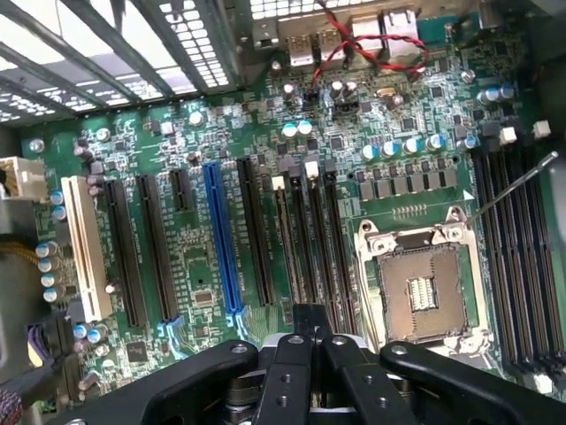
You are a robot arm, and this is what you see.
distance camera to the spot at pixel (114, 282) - 0.210 m.
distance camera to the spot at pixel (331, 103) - 0.214 m.
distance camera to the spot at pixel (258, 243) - 0.207 m.
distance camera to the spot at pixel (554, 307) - 0.213 m.
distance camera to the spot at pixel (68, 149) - 0.214 m.
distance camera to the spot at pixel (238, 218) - 0.216 m.
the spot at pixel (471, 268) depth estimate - 0.215 m.
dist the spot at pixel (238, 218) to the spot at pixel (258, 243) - 0.022 m.
